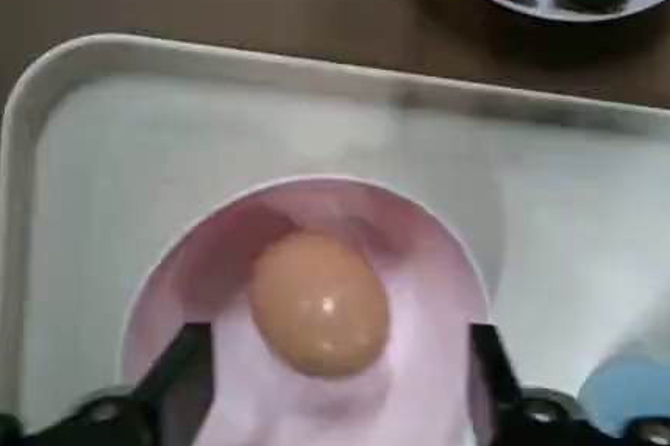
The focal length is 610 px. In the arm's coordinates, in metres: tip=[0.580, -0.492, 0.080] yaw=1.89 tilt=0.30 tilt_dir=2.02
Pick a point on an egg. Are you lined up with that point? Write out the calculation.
Egg: at (319, 303)
Where the gripper would land: (333, 338)
Offset right in the picture ≈ -0.003 m
Offset up in the picture ≈ 0.010 m
Picture right, in the arm's axes = (cos(yaw), sin(yaw)) = (cos(1.89), sin(1.89)) = (-0.314, 0.949)
Picture up, in the arm's axes = (-sin(yaw), cos(yaw)) = (-0.949, -0.314)
Move = offset right × picture right + offset up × picture up = -0.003 × (-0.314, 0.949) + 0.010 × (-0.949, -0.314) = (-0.009, -0.006) m
Target = tip + move = (0.580, -0.492) + (-0.009, -0.006) = (0.571, -0.498) m
Length of the move = √((-0.009)² + (-0.006)²) = 0.011 m
Lined up (within 0.02 m)? 0.011 < 0.02, so yes
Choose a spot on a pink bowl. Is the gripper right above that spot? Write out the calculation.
Pink bowl: at (397, 434)
Where the gripper would land: (333, 338)
Offset right in the picture ≈ 0.033 m
Offset up in the picture ≈ -0.058 m
Picture right, in the arm's axes = (cos(yaw), sin(yaw)) = (cos(1.89), sin(1.89)) = (-0.314, 0.949)
Picture up, in the arm's axes = (-sin(yaw), cos(yaw)) = (-0.949, -0.314)
Move = offset right × picture right + offset up × picture up = 0.033 × (-0.314, 0.949) + (-0.058) × (-0.949, -0.314) = (0.045, 0.050) m
Target = tip + move = (0.580, -0.492) + (0.045, 0.050) = (0.625, -0.442) m
Length of the move = √(0.045² + 0.050²) = 0.067 m
Lined up (within 0.02 m)? 0.067 ≥ 0.02, so no
